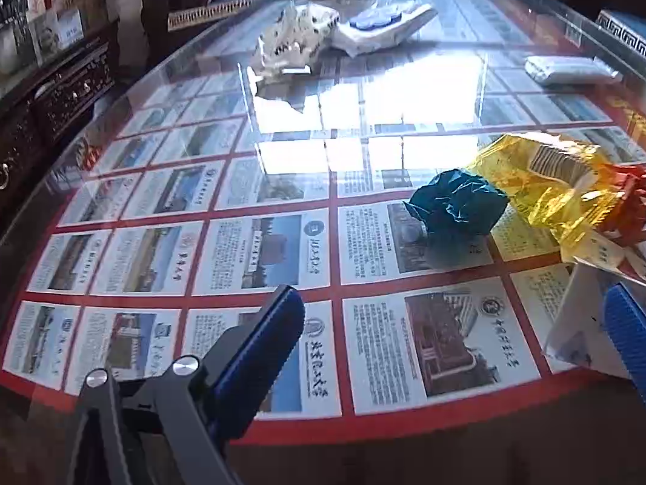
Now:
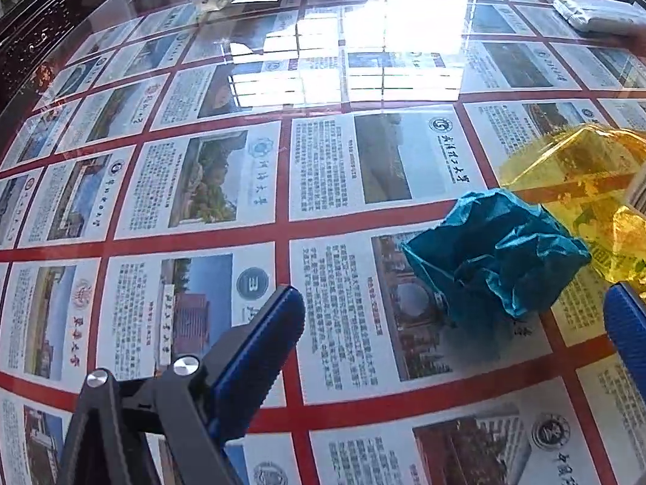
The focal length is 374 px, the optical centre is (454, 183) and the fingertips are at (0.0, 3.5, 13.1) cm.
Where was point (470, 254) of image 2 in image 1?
[438, 197]
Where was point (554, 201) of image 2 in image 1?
[499, 181]
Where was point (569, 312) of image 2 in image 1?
[507, 244]
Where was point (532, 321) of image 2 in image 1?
[481, 245]
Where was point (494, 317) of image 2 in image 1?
[455, 238]
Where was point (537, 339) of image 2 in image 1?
[484, 255]
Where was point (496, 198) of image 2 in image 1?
[454, 171]
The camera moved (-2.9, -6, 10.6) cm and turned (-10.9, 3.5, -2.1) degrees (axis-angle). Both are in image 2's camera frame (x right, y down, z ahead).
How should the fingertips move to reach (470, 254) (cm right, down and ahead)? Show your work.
In image 1: (438, 197)
Lens distortion: small
Without the rotation = (438, 197) rotated by (10.9, -3.5, 2.1) degrees = (415, 124)
Parallax in y = 124 - 254 = -130 px
Pixels from centre = 124 - 183 = -59 px
Depth = (focal length * move down - pixels from centre * move ahead) / parallax = (374 * (-6) - (-59) * 10.6) / (-130) = (-2244 - (-625.4)) / (-130) = -1618.6 / (-130) = 12.5 cm
Right of the camera = (x - centre x) * depth / focal length = (470 - 454) * 12.5 / 374 = 0.5 cm
Down from the camera = (y - centre y) * depth / focal length = (254 - 183) * 12.5 / 374 = 2.4 cm
From the fingertips = (right, down, depth) - fingertips = (0.5, 2.4, 12.5) - (0.0, 3.5, 13.1) = (0.5, -1.1, -0.6) cm
If I closed now, would that point be between the fingertips? maybe
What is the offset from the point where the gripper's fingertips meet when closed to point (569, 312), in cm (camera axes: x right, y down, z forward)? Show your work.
In image 1: (507, 244)
Lens distortion: large, but it mostly cancels out here
Without the rotation = (507, 244) rotated by (10.9, -3.5, 2.1) degrees = (482, 174)
Parallax in y = 174 - 312 = -138 px
Pixels from centre = 174 - 183 = -9 px
Depth = (focal length * move down - pixels from centre * move ahead) / parallax = (374 * (-6) - (-9) * 10.6) / (-138) = (-2244 - (-95.4)) / (-138) = -2148.6 / (-138) = 15.6 cm
Right of the camera ~ 5.1 cm
Down from the camera ~ 5.8 cm
From the fingertips = (right, down, depth) - fingertips = (5.1, 5.8, 15.6) - (0.0, 3.5, 13.1) = (5.1, 2.3, 2.5) cm
If I closed now, would that point be between the fingertips? no
